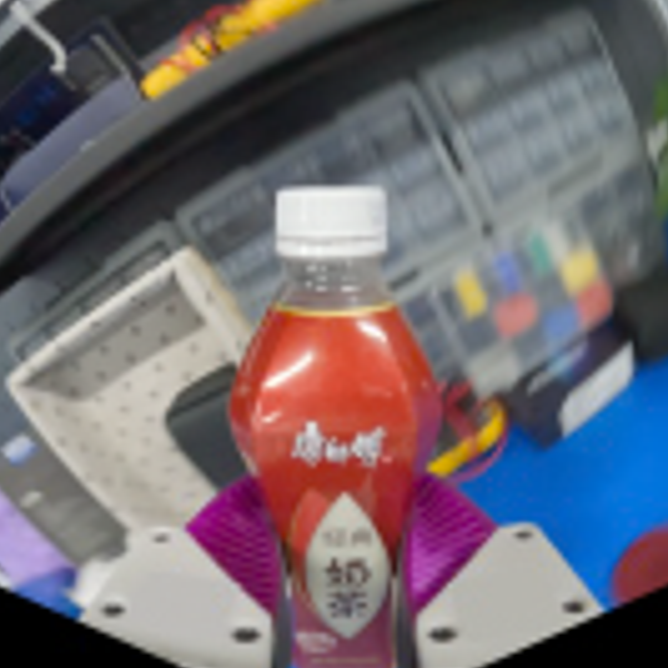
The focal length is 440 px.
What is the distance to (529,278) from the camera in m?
0.443

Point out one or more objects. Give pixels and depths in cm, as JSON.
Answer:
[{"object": "dark desk", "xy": [298, 47], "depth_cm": 25.5}, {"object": "bottle", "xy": [339, 409], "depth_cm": 9.3}]

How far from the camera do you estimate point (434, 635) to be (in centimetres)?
6.7

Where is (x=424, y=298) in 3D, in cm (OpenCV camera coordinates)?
(10.1, -3.8, 48.4)

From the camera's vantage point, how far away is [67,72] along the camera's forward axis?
35.8 cm

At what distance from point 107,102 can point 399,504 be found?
0.404 meters

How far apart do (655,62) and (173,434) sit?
978 mm

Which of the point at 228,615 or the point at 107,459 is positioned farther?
the point at 107,459

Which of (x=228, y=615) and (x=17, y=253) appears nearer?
(x=228, y=615)

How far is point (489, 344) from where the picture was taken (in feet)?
1.498

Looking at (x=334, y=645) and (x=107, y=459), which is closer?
(x=334, y=645)

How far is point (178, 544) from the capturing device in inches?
3.58

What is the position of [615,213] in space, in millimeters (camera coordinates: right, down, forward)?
(372, -149, 476)

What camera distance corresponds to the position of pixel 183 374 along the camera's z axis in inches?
18.34

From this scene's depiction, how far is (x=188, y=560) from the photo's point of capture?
0.282 ft

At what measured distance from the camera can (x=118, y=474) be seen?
46.9 cm

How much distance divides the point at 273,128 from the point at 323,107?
0.233 ft

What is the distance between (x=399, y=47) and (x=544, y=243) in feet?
1.056
